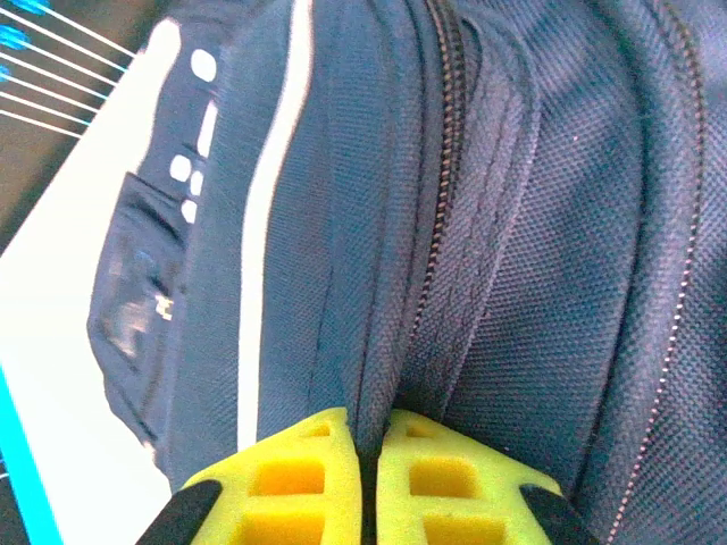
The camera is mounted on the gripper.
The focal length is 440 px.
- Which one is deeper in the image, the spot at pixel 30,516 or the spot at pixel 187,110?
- The spot at pixel 30,516.
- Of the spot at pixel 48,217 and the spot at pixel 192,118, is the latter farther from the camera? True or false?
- False.
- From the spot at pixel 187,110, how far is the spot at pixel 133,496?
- 35.0 cm.
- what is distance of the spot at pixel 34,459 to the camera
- 48.4 cm.
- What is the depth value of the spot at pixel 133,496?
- 40.6 cm.
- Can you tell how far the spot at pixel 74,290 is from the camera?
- 45.6 cm.
